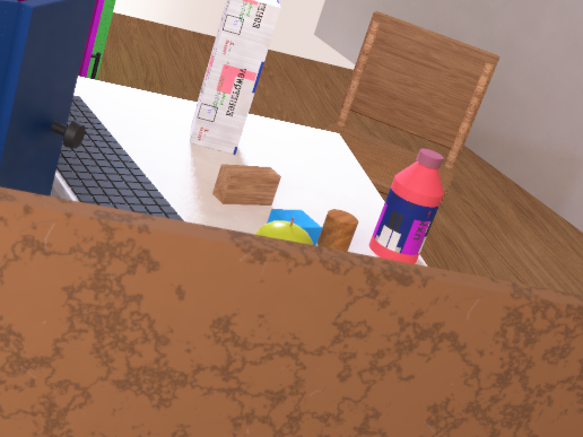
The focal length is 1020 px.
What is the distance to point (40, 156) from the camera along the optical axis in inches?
38.16

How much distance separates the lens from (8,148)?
0.898 meters

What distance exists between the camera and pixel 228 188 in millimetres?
1259

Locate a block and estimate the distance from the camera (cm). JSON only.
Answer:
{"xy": [246, 184], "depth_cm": 127.1}

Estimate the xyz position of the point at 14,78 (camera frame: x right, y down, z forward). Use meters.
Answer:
(-0.238, -0.120, 0.865)

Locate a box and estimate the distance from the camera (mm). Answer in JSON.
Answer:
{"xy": [234, 69], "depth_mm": 1381}

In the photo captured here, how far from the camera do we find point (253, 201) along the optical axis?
1.291 meters

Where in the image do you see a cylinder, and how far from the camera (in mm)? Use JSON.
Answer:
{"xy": [338, 229], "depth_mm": 1219}

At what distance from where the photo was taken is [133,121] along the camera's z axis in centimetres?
143.2

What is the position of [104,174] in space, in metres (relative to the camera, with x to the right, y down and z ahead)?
(-0.222, -0.052, 1.200)

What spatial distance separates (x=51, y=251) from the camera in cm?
63.4

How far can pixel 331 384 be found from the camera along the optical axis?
0.728 meters

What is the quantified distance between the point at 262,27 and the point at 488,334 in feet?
2.397

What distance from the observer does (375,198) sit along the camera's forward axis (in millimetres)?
1452

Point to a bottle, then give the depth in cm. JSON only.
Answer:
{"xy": [409, 209], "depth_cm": 123.8}
